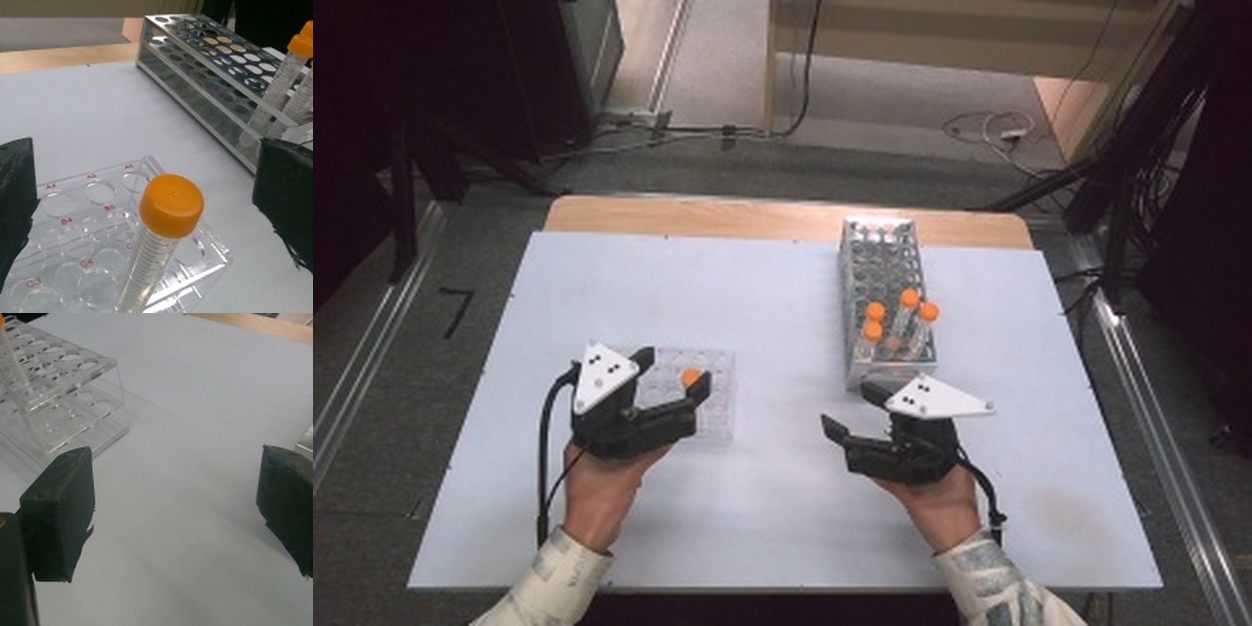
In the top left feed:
### Find which of the orange-capped tube at pixel (x=156, y=246) and the spot at (x=107, y=33) lies farther from the camera.
the spot at (x=107, y=33)

### Find which of the spot at (x=108, y=225) and the spot at (x=36, y=6) lies farther from the camera.
the spot at (x=36, y=6)

### Find which of the spot at (x=265, y=292) and the spot at (x=227, y=189) lies farther from the camera.
the spot at (x=227, y=189)

### Find which of the spot at (x=177, y=276) and the spot at (x=101, y=29) lies farther from the camera.
the spot at (x=101, y=29)

### Between the spot at (x=108, y=225) and the spot at (x=36, y=6), how far is it?
152.2cm

### Kindly provide the distance between the orange-capped tube at pixel (x=156, y=246) and the spot at (x=227, y=189).
19.7cm

